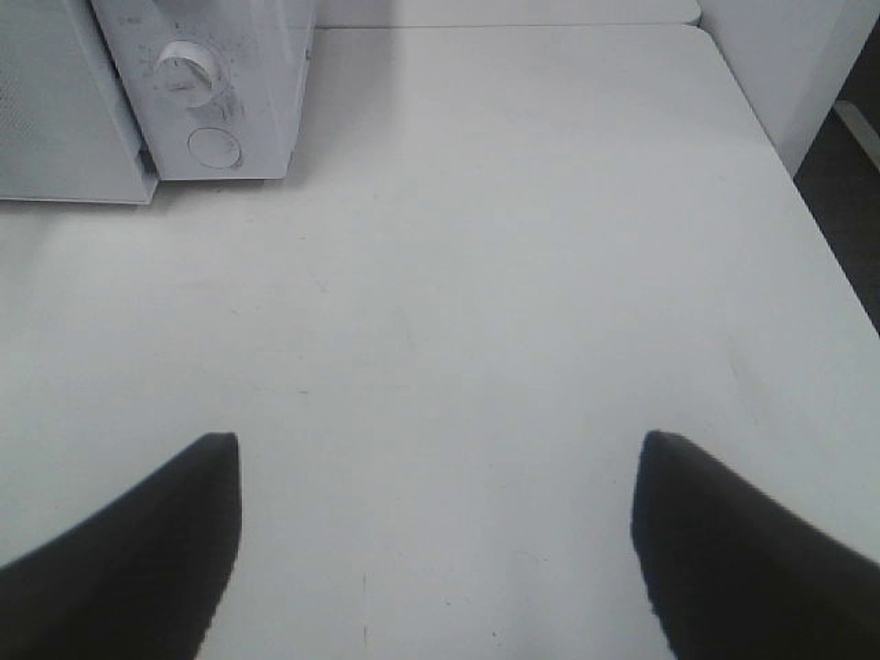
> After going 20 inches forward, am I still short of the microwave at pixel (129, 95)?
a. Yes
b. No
b. No
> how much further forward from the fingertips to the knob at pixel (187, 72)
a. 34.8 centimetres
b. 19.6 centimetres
a. 34.8 centimetres
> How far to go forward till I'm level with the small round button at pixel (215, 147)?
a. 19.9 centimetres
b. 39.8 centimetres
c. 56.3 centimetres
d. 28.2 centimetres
b. 39.8 centimetres
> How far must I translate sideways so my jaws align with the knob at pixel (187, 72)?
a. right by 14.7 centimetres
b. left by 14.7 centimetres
b. left by 14.7 centimetres
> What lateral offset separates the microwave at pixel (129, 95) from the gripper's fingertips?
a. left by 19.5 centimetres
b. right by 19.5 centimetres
a. left by 19.5 centimetres
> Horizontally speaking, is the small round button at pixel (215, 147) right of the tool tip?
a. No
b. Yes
a. No
